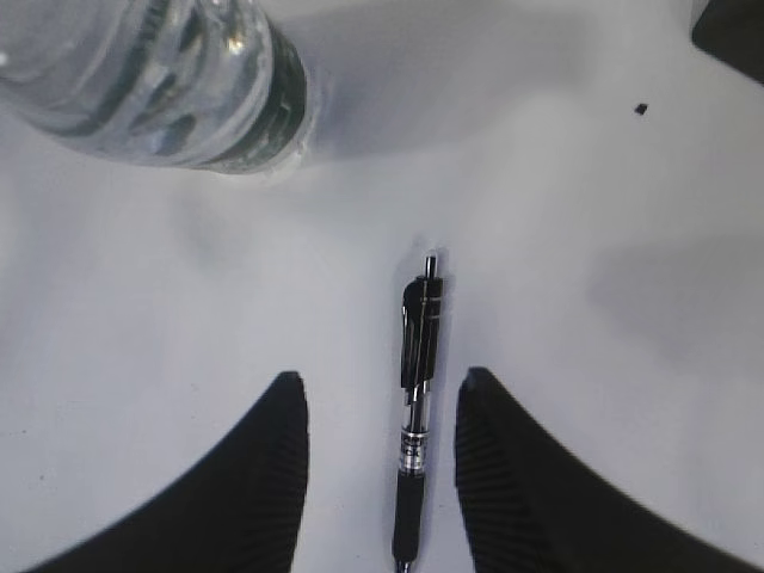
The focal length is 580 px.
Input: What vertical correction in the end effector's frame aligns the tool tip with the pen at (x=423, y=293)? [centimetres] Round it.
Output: down by 4cm
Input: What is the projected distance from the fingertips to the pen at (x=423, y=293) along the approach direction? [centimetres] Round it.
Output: around 11cm
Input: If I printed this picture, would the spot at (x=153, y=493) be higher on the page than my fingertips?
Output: no
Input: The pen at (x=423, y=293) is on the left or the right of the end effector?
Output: right
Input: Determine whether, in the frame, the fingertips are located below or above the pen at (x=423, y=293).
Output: below
